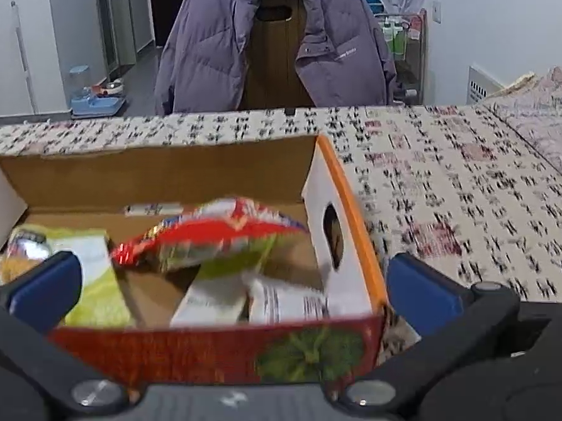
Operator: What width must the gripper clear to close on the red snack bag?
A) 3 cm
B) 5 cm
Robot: A
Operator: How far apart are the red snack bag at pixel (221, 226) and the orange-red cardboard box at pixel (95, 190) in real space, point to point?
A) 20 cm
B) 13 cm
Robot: A
